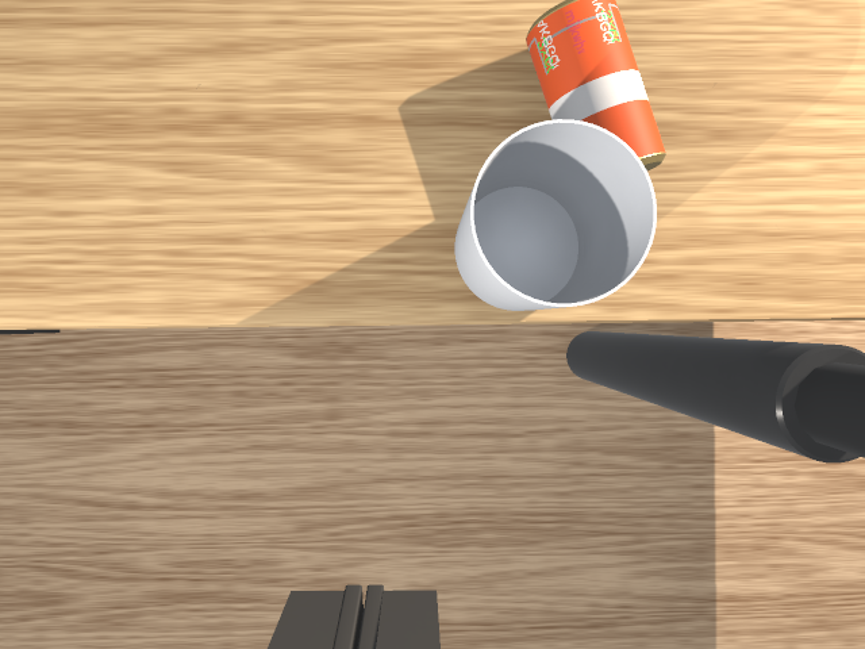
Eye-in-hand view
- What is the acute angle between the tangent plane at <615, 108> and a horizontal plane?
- 3°
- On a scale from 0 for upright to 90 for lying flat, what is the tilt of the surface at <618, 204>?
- 0°
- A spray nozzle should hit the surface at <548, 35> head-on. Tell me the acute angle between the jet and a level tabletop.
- 39°
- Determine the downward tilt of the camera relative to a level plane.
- 89°
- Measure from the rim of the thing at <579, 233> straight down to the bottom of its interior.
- 15.0 cm
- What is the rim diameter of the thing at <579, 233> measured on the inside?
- 9.5 cm
